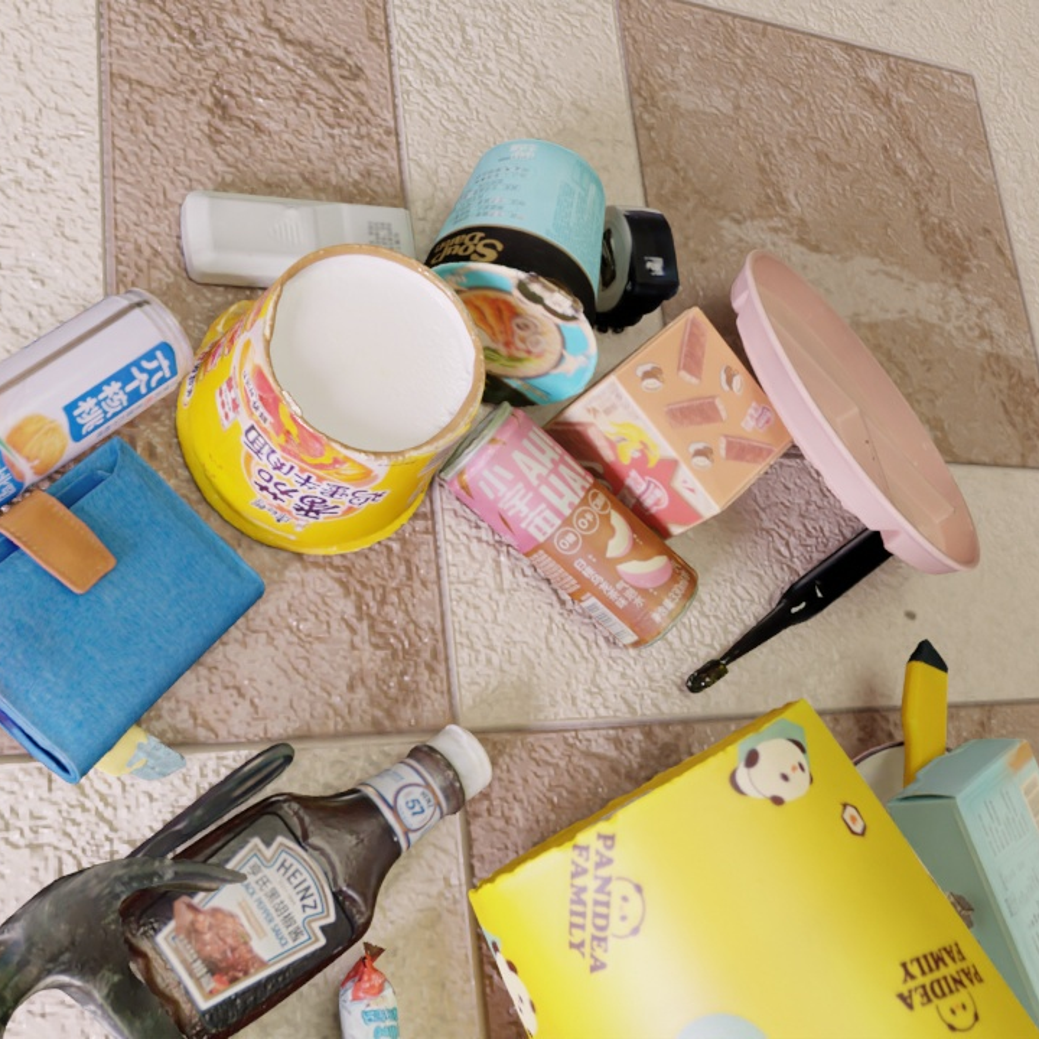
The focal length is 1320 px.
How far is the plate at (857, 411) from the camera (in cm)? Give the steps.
Edges: (746, 258), (973, 567)
True size ≈ 23.0 cm
Size in pixels = √((973 - 746)² + (567 - 258)²) = 383 px
Distance from the camera = focal length · true size / size in pixels = 1320 · 23.0 / 383 = 79.3 cm
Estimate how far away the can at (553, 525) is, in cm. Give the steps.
Edges: (468, 433), (673, 622)
True size ≈ 15.1 cm
Size in pixels = √((673 - 468)² + (622 - 433)²) = 279 px
Distance from the camera = focal length · true size / size in pixels = 1320 · 15.1 / 279 = 71.4 cm
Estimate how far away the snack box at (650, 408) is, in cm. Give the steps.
Edges: (583, 466), (733, 350)
True size ≈ 10.6 cm
Size in pixels = √((733 - 583)² + (466 - 350)²) = 190 px
Distance from the camera = focal length · true size / size in pixels = 1320 · 10.6 / 190 = 73.6 cm
